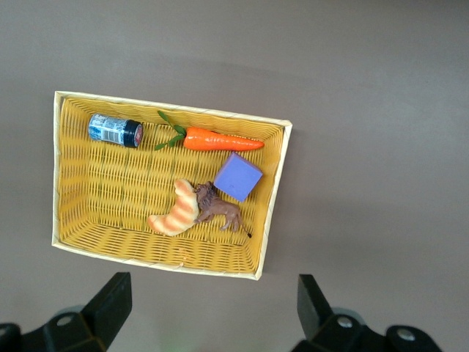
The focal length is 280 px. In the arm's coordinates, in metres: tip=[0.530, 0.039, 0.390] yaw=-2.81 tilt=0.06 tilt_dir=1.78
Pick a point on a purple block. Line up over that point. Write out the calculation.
Purple block: pixel (238, 175)
Going straight down, the gripper lands at: (229, 178)
Offset right in the picture ~ 0.015 m
Offset up in the picture ~ 0.004 m
Picture right, in the arm's axes = (cos(yaw), sin(yaw)) = (cos(-2.81), sin(-2.81)) = (-0.946, -0.326)
Picture up, in the arm's axes = (-sin(yaw), cos(yaw)) = (0.326, -0.946)
Move = offset right * picture right + offset up * picture up = 0.015 * (-0.946, -0.326) + 0.004 * (0.326, -0.946) = (-0.013, -0.009) m
New position = tip + move = (0.530, 0.039) + (-0.013, -0.009) = (0.517, 0.030) m
Length of the move = sqrt((-0.013)**2 + (-0.009)**2) = 0.016 m
Already lined up (within 0.02 m)? 0.016 < 0.02, so yes
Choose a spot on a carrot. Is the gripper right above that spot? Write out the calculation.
Carrot: pixel (198, 138)
Going straight down, the gripper lands at: (229, 178)
Offset right in the picture ~ -0.054 m
Offset up in the picture ~ 0.066 m
Picture right, in the arm's axes = (cos(yaw), sin(yaw)) = (cos(-2.81), sin(-2.81)) = (-0.946, -0.326)
Picture up, in the arm's axes = (-sin(yaw), cos(yaw)) = (0.326, -0.946)
Move = offset right * picture right + offset up * picture up = -0.054 * (-0.946, -0.326) + 0.066 * (0.326, -0.946) = (0.073, -0.045) m
New position = tip + move = (0.530, 0.039) + (0.073, -0.045) = (0.603, -0.006) m
Length of the move = sqrt(0.073**2 + (-0.045)**2) = 0.086 m
Lined up (within 0.02 m)? 0.086 >= 0.02, so no
